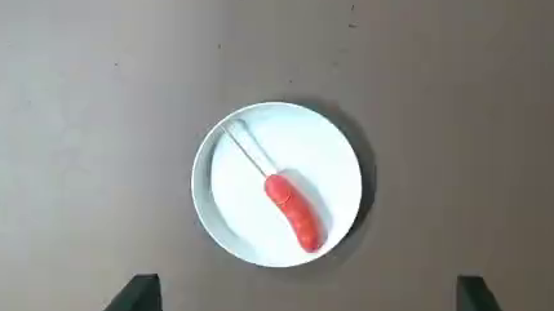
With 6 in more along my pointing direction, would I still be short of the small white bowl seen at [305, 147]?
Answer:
yes
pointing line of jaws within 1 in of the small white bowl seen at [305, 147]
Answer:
no
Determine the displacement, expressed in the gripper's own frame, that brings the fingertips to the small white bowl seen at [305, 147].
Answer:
1.2 in to the left / 1.4 in down / 15.2 in forward
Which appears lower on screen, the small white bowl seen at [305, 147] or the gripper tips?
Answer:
the gripper tips
